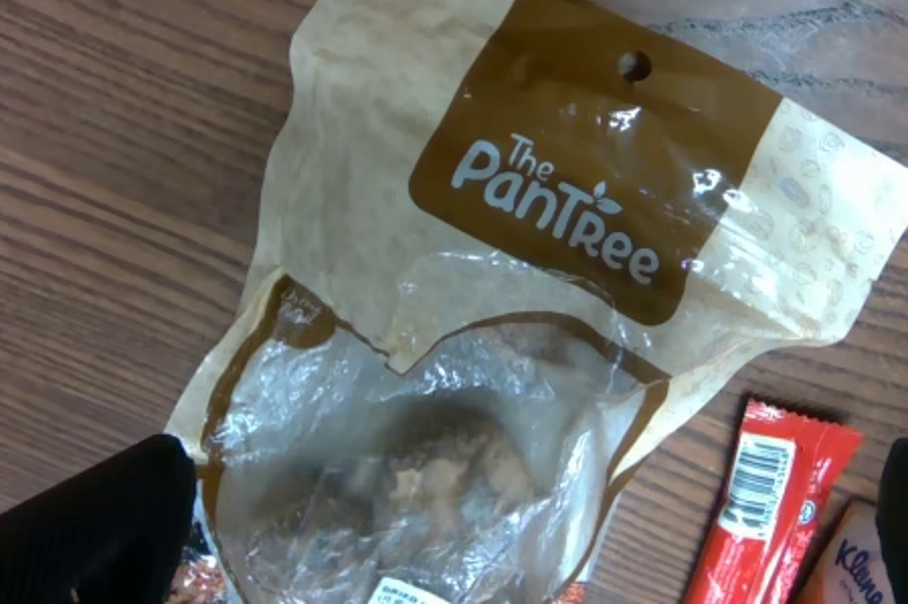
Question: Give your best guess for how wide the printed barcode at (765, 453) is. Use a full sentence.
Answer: The physical width of the printed barcode at (765, 453) comes out to 1.4 cm.

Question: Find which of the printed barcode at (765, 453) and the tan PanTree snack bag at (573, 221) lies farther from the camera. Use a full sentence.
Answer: Between the printed barcode at (765, 453) and the tan PanTree snack bag at (573, 221), the more distant from the lens is the printed barcode.

